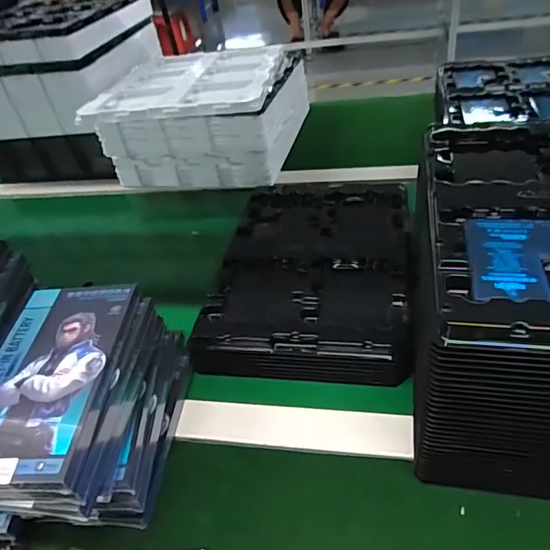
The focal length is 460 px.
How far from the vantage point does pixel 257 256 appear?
0.546 metres

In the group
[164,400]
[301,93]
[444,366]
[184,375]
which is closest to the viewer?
[444,366]

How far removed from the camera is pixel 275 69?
0.773 m

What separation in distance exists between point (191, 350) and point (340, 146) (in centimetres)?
72.8

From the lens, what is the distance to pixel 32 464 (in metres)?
0.277

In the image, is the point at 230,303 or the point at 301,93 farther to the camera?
the point at 301,93

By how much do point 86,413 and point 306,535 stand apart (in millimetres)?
186

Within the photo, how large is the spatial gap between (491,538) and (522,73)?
0.770 m

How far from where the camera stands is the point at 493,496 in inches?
13.75

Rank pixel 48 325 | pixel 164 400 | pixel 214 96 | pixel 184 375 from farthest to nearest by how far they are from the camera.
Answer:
pixel 214 96
pixel 184 375
pixel 164 400
pixel 48 325

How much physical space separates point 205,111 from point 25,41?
347 millimetres

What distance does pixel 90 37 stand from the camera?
0.762 meters

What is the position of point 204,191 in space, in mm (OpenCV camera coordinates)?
(-123, -146, 805)

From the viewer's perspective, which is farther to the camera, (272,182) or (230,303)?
(272,182)

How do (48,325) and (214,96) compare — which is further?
(214,96)

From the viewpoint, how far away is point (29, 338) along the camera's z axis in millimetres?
361

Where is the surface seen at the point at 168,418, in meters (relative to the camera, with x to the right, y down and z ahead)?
(-0.098, 0.132, 0.425)

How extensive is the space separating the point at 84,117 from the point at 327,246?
0.427 meters

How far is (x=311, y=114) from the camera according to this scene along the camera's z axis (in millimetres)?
1021

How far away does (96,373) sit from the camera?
32.5cm

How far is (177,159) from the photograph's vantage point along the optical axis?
0.764 m

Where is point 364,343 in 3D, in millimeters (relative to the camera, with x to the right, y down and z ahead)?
(82, 62, 422)

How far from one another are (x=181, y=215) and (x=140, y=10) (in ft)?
1.388
